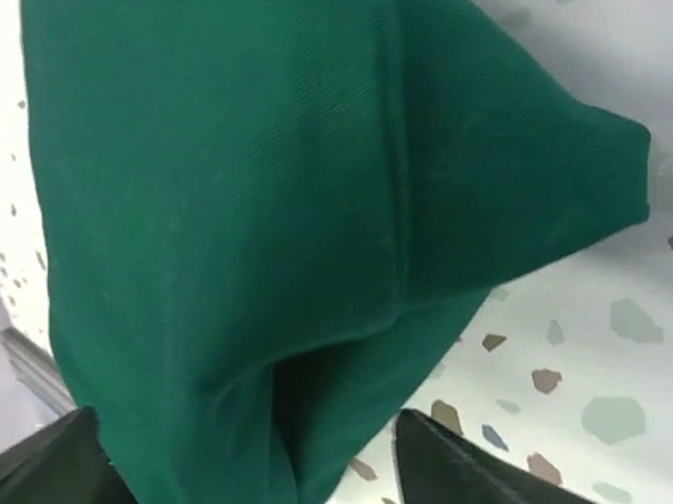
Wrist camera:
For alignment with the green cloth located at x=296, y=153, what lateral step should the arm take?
11 mm to the right
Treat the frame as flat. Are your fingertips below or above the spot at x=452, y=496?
above
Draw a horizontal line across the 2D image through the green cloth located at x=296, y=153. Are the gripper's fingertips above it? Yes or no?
no
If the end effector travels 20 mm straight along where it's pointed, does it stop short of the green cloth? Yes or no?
yes
